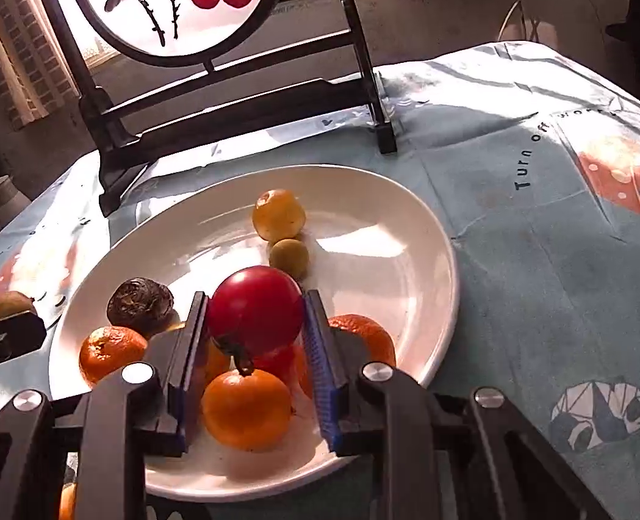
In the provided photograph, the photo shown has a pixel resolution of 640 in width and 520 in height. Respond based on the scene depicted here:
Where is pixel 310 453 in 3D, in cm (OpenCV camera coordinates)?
(-0.1, 8.5, 15.0)

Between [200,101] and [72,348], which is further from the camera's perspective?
[200,101]

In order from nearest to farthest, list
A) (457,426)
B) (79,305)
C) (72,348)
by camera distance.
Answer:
(457,426) → (72,348) → (79,305)

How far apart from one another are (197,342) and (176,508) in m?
0.118

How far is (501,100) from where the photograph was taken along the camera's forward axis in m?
0.343

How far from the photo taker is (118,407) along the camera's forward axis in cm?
6.5

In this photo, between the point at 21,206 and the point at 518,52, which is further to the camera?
the point at 21,206

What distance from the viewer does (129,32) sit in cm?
34.9

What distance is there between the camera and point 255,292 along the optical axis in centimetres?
11.0

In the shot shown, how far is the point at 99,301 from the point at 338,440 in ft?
0.788

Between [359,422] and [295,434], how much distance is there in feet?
0.327

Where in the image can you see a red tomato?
(255, 319)

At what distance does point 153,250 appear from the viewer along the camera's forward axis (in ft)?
0.939

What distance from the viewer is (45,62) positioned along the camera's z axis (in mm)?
803

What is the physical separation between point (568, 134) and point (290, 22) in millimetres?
828

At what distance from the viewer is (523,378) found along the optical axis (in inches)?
5.91

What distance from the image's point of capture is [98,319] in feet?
0.775

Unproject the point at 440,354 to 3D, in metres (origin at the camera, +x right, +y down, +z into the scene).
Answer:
(0.051, 0.040, 0.149)
